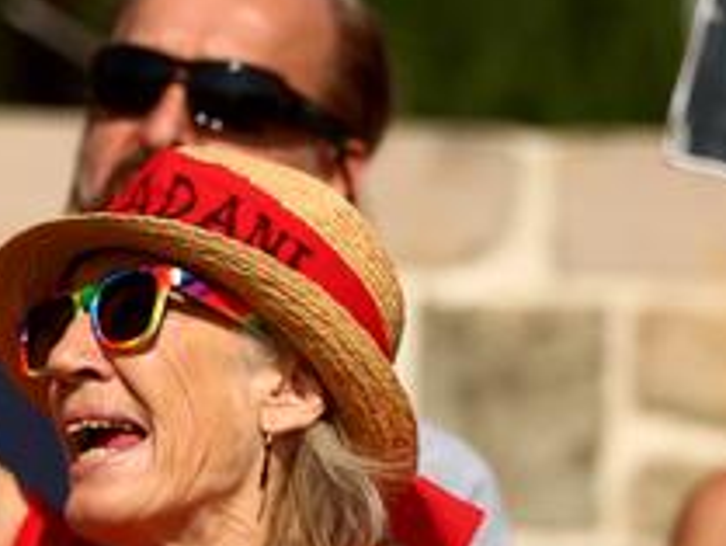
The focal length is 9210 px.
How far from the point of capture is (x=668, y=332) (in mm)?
13815

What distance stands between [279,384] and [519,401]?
5.42 metres

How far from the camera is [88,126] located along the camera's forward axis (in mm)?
10154

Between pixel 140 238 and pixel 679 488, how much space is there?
5.57 m

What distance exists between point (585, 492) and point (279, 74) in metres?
3.80

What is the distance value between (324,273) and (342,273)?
29 millimetres

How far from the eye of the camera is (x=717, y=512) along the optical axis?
11.2 m

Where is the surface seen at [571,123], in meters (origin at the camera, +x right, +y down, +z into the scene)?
(0.38, -0.27, 16.74)

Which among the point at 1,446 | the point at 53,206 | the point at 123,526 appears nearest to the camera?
the point at 123,526

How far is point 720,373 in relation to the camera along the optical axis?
13809mm

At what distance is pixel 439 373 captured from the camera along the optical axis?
13.8 meters

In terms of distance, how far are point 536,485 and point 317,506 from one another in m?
5.43

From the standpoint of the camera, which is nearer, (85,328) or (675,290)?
(85,328)

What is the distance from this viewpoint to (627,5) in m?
16.8

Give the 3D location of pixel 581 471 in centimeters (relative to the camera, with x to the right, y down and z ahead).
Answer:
(33, 30, 1380)

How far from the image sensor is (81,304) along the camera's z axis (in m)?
8.39

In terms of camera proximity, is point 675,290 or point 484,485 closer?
point 484,485

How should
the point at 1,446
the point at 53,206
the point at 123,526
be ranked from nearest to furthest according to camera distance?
the point at 123,526 → the point at 1,446 → the point at 53,206

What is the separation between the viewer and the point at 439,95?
1680 cm

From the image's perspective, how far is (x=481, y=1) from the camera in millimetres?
16786

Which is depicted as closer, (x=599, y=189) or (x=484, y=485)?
(x=484, y=485)

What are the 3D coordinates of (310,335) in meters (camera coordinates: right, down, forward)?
(-0.05, 0.06, 8.28)

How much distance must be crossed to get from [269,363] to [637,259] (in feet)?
18.0
